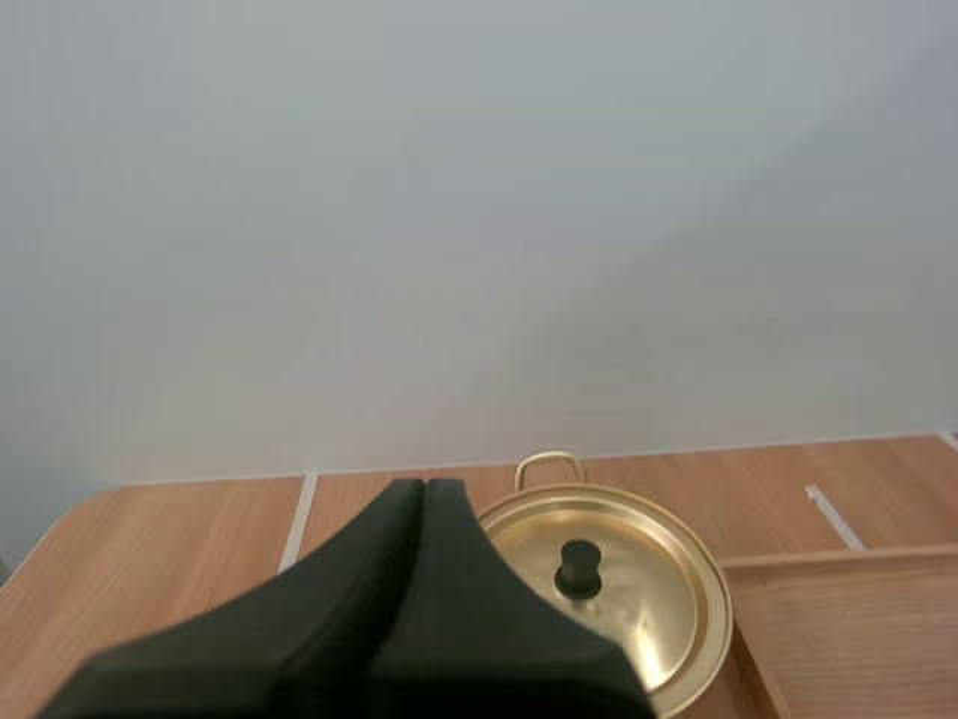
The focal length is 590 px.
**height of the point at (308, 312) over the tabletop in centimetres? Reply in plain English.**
Its height is 16.8 cm.

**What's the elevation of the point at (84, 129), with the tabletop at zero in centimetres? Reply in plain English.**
Its height is 31.4 cm.

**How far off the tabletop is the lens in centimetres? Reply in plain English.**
The camera is at 36.4 cm.

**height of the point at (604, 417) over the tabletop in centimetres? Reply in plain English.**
It's 4.5 cm up.

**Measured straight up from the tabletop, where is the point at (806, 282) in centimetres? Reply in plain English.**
It's 16.9 cm up.

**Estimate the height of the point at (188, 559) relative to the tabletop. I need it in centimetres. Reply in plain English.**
Its height is 0.0 cm.

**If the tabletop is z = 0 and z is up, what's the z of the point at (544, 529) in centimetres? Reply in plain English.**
Its height is 6.9 cm.

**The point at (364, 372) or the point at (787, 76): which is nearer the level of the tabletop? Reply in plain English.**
It's the point at (364, 372).

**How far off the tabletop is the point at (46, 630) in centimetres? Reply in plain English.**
Its height is 0.0 cm.

